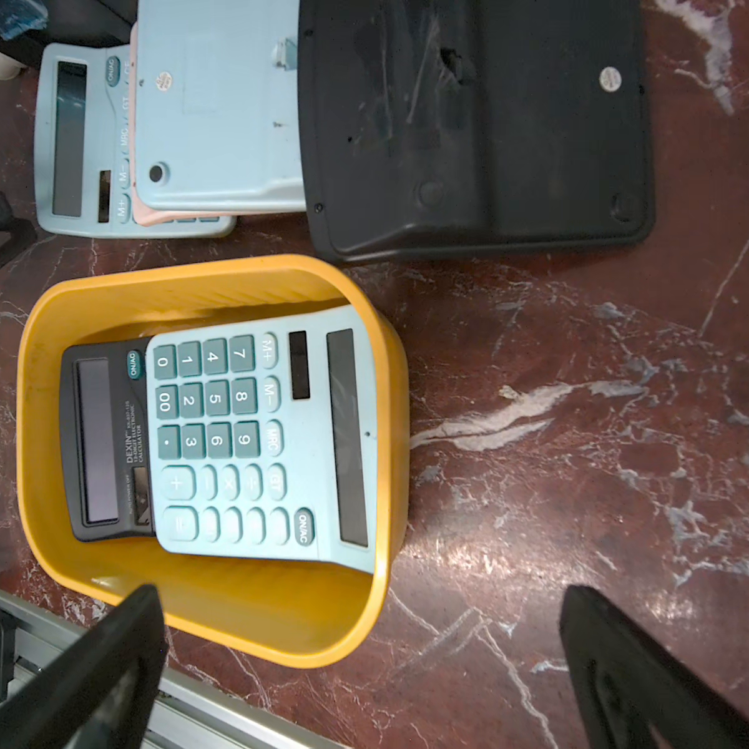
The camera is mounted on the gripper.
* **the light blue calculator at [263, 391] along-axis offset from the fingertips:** 13.1 cm.
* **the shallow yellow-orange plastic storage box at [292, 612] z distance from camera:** 20.1 cm.
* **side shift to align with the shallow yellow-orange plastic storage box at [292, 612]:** 3.3 cm left.
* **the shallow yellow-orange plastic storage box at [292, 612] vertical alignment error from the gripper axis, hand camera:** 9.9 cm down.
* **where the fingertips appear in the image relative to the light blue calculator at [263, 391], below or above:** Below.
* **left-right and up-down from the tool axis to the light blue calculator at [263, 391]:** 5.2 cm left; 2.2 cm down.
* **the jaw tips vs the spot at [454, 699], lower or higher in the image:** Higher.
